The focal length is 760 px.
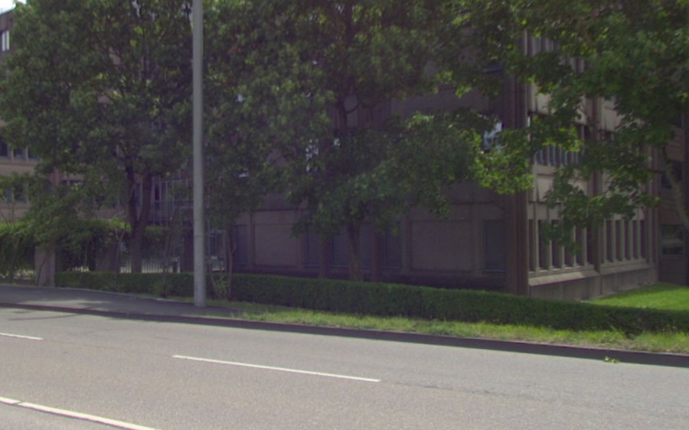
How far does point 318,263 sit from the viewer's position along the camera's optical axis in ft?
102

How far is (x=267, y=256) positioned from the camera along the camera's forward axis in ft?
107

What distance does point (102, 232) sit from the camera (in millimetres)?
27276

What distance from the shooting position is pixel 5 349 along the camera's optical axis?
10.6 m

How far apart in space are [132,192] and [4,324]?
8.20 metres

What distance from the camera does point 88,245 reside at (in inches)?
1051

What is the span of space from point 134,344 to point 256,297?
9.80 meters

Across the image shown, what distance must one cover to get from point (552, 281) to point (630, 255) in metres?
9.79

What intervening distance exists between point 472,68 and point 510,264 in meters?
10.0

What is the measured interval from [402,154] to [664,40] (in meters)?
5.49

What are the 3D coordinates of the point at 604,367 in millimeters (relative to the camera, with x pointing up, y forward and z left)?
(-1776, 9823, -3036)

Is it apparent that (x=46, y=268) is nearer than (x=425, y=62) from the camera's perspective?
No

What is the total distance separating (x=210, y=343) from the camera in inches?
457

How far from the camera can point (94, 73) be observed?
2471 cm

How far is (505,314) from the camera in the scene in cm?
1763

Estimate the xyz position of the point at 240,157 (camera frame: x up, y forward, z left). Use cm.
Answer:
(134, 1803, 246)

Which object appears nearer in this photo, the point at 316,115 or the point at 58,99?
the point at 316,115

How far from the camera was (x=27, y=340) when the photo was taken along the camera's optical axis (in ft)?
37.9

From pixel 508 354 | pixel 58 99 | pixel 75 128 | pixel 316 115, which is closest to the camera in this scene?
pixel 508 354

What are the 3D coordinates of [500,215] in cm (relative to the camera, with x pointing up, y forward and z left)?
(-3, 2682, -506)

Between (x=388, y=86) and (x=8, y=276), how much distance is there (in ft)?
55.9

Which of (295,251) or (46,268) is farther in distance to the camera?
(295,251)

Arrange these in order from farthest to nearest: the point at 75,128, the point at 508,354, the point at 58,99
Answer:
the point at 58,99 > the point at 75,128 > the point at 508,354
